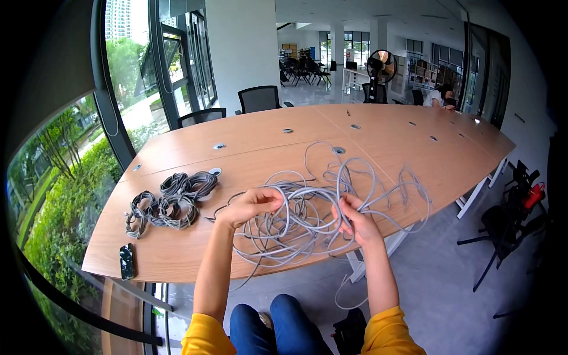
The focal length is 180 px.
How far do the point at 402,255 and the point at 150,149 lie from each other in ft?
6.63

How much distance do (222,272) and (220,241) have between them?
0.203 ft

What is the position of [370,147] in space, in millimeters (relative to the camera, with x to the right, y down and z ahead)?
(455, -160, 887)

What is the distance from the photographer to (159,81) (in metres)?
1.61

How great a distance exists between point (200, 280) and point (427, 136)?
1572 millimetres

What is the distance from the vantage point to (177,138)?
1.13 m

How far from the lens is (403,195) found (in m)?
0.58

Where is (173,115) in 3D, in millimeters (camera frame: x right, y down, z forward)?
(-1409, -783, 1897)

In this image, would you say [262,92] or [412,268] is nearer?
[412,268]

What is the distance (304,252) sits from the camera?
400 millimetres

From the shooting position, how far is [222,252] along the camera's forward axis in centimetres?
30.0

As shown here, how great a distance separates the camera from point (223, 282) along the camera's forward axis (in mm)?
291

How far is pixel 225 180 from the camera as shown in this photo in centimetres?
72.2

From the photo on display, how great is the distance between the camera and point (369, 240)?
299 millimetres

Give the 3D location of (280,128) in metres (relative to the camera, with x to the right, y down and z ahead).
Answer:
(-0.028, -0.303, 1.089)

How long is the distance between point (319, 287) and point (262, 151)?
0.88m

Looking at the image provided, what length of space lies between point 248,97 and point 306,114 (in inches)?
37.01

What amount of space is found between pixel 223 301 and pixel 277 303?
34.6 centimetres

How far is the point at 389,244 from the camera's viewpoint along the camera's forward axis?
689 mm
